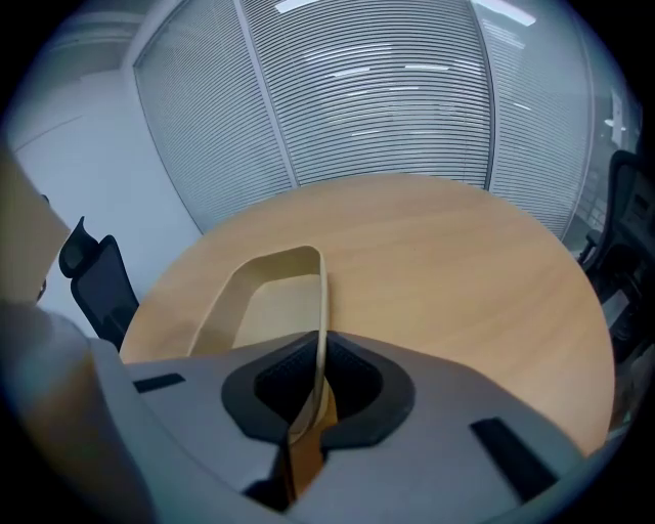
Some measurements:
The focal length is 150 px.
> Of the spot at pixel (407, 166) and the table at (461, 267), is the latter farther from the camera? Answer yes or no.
no
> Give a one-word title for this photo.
Tray
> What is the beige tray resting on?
The beige tray is on the round wooden table.
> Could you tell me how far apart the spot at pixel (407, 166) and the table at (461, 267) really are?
71.4 centimetres
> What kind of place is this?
It looks like an office or meeting room with glass walls and blinds.
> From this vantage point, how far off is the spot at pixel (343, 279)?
19.5 centimetres
